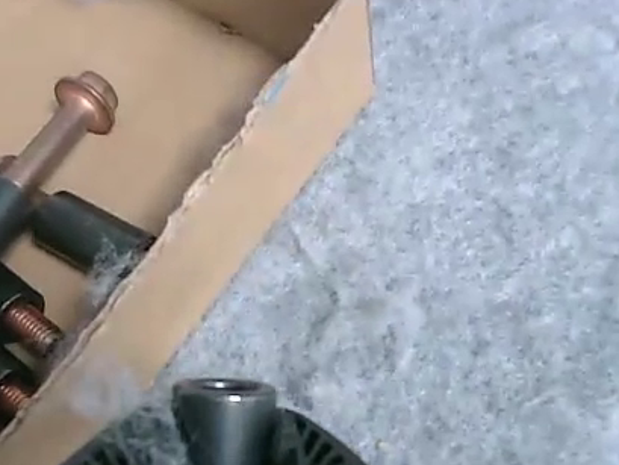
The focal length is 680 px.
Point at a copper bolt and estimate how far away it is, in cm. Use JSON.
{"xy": [85, 96], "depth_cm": 21.1}
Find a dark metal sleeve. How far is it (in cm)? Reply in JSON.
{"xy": [224, 417], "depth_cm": 11.2}
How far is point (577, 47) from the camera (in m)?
0.199
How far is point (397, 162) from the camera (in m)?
0.199
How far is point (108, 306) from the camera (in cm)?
14.9
